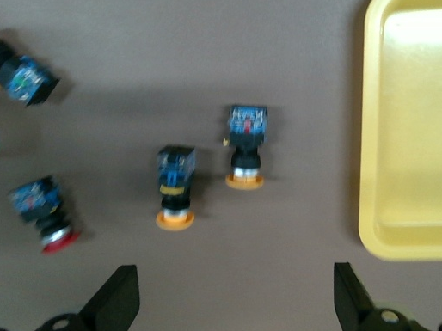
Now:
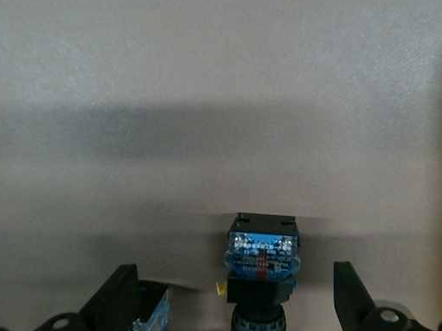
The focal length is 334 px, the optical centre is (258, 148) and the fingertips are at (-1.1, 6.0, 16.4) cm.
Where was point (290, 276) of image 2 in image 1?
[261, 132]
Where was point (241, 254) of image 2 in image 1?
[236, 120]
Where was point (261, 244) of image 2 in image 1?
[247, 114]
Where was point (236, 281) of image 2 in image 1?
[234, 135]
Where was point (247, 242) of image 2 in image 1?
[239, 112]
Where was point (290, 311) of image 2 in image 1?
[262, 153]
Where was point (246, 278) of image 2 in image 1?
[239, 133]
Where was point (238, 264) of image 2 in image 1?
[235, 126]
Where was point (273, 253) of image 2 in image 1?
[252, 118]
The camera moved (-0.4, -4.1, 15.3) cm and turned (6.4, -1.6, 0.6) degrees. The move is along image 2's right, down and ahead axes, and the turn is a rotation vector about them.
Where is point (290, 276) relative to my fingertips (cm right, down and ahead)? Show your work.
Match in image 1: (261, 132)
Lens distortion: small
With the camera's turn undone = (261, 132) rotated by (-6.4, 1.6, -0.6) degrees = (270, 169)
Shift in y = 169 − 276 = -107 px
Pixels from centre = 169 − 148 = 21 px
Depth = (focal length × move down − pixels from centre × move ahead) ÷ shift = (334 × (-4.1) − 21 × 15.3) ÷ (-107) = (-1369.4 − 321.3) ÷ (-107) = -1690.7 ÷ (-107) = 15.8 cm
Right of the camera = (x − centre x) × depth ÷ focal length = (290 − 258) × 15.8 ÷ 334 = 1.5 cm
Down from the camera = (y − centre y) × depth ÷ focal length = (276 − 148) × 15.8 ÷ 334 = 6.1 cm
From the fingertips = (right, down, depth) − fingertips = (1.5, 6.1, 15.8) − (-1.1, 6.0, 16.4) = (2.6, 0.1, -0.6) cm
Would closing now pinch that exact spot? maybe
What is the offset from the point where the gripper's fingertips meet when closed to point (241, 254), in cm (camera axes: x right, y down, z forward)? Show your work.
Match in image 1: (236, 120)
Lens distortion: small
With the camera's turn undone = (236, 120) rotated by (-6.4, 1.6, -0.6) degrees = (245, 158)
Shift in y = 158 − 254 = -96 px
Pixels from centre = 158 − 148 = 10 px
Depth = (focal length × move down − pixels from centre × move ahead) ÷ shift = (334 × (-4.1) − 10 × 15.3) ÷ (-96) = (-1369.4 − 153) ÷ (-96) = -1522.4 ÷ (-96) = 15.9 cm
Right of the camera = (x − centre x) × depth ÷ focal length = (241 − 258) × 15.9 ÷ 334 = -0.8 cm
Down from the camera = (y − centre y) × depth ÷ focal length = (254 − 148) × 15.9 ÷ 334 = 5.0 cm
From the fingertips = (right, down, depth) − fingertips = (-0.8, 5.0, 15.9) − (-1.1, 6.0, 16.4) = (0.3, -1.0, -0.5) cm
Would closing now pinch that exact spot? maybe
